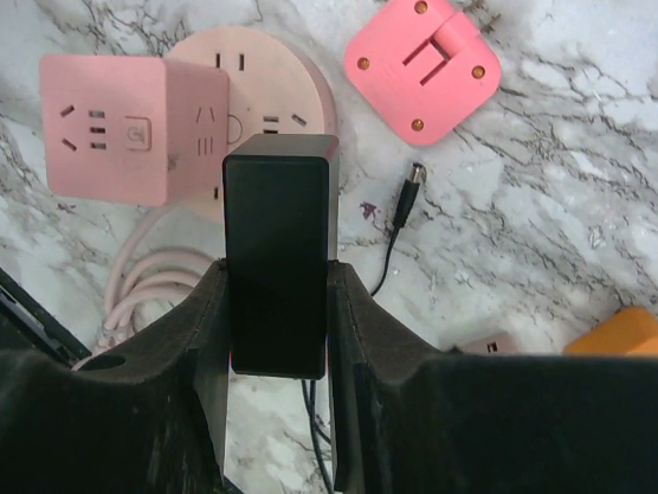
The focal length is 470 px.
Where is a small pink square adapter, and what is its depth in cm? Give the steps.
Pixel: (421, 65)
Edge pixels: (376, 14), (468, 115)
Span in pixels = sqrt((468 - 376)^2 + (115 - 14)^2) = 137 px
True span: about 6.4 cm
Distance from the camera = focal length * true span / span in pixels = 470 * 6.4 / 137 = 22.0 cm
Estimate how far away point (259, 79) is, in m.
0.228
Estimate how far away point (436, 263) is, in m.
0.255
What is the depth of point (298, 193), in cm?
12.7
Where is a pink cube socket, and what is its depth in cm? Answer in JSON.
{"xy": [128, 145], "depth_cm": 18.4}
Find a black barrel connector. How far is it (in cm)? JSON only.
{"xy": [410, 196], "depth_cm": 24.3}
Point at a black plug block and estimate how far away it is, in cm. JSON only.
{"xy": [277, 263], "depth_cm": 13.2}
